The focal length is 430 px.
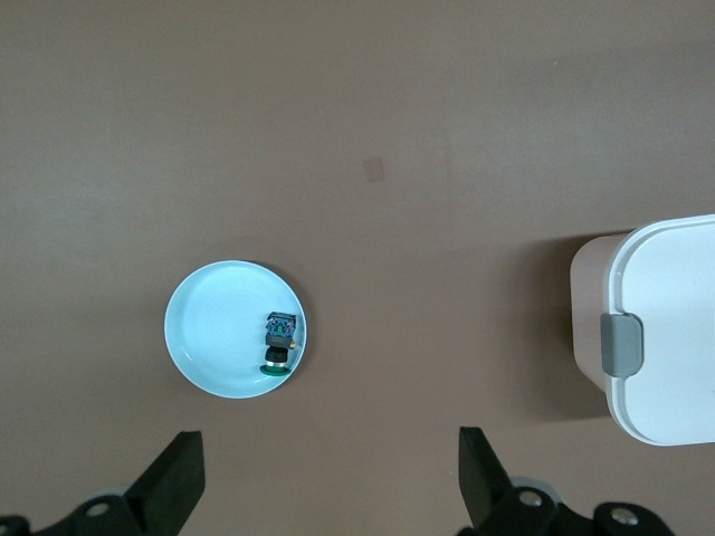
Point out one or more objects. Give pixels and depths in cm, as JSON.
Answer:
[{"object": "table", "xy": [331, 447], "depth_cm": 60.5}]

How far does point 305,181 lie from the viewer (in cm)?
55.8

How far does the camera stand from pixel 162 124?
54.6 cm

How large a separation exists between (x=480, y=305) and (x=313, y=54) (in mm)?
389

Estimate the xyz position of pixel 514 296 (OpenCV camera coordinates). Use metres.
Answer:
(0.206, 0.032, 0.581)

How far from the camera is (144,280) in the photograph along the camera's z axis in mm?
572

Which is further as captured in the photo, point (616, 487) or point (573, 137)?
point (616, 487)

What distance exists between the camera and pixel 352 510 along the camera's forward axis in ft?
2.03

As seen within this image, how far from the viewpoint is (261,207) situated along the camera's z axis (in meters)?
0.56

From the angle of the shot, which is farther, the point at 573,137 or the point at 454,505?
the point at 454,505

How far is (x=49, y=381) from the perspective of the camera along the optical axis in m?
0.59

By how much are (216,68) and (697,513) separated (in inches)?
35.54

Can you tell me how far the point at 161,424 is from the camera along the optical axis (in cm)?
59.8

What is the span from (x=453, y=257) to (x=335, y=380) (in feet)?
0.75

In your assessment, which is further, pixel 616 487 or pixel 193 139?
pixel 616 487

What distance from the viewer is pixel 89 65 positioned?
536 mm

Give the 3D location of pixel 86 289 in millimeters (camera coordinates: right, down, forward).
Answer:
(-366, 22, 573)
